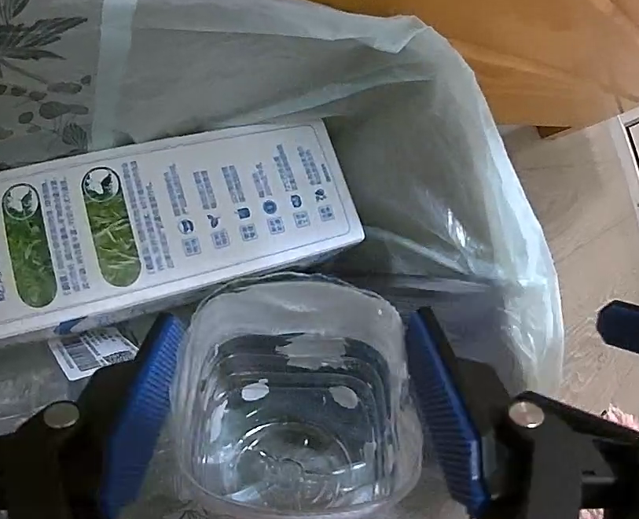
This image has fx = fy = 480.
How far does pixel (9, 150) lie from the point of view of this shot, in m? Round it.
0.16 m
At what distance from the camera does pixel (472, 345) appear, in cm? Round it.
21 cm
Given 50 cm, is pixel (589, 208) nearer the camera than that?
No
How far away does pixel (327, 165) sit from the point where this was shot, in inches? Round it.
9 in
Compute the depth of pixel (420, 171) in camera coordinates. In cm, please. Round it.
21 cm
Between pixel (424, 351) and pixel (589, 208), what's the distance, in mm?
851 mm
